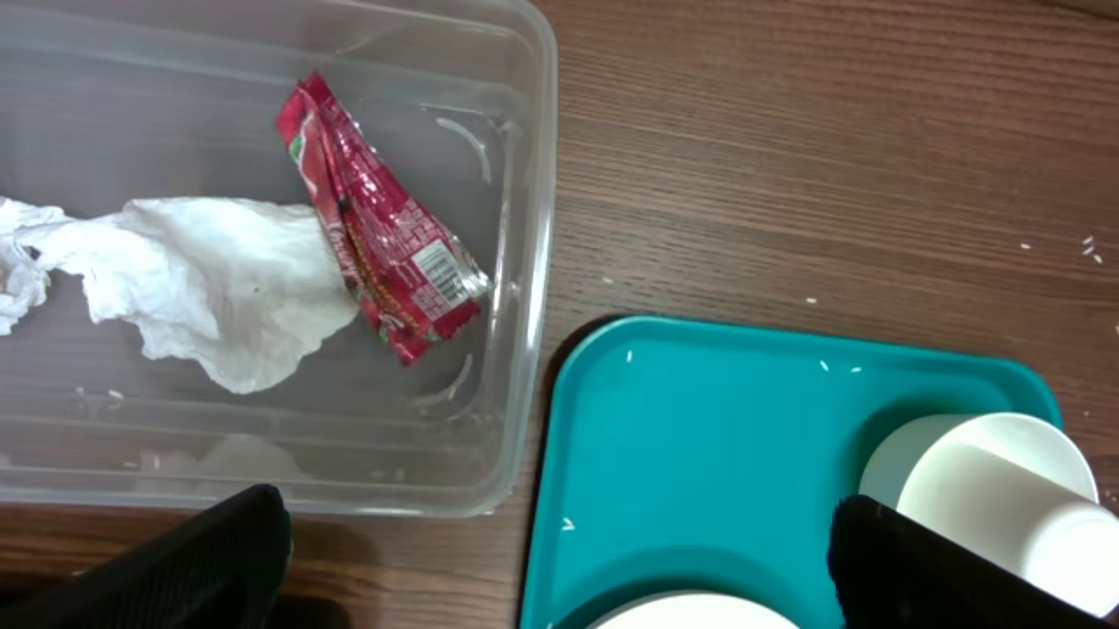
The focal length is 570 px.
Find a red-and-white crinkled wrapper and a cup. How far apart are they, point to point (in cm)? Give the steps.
Red-and-white crinkled wrapper: at (417, 282), depth: about 27.9 cm
Cup: at (981, 474), depth: about 28.2 cm
Difference in the image plane: about 29.8 cm
Depth difference = 28.2 - 27.9 = 0.3 cm
Distance = sqrt(difference in the image plane^2 + depth difference^2) = sqrt(29.8^2 + 0.3^2) = 29.8 cm
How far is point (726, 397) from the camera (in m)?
0.319
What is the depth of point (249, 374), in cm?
27.1
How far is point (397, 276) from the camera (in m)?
0.277
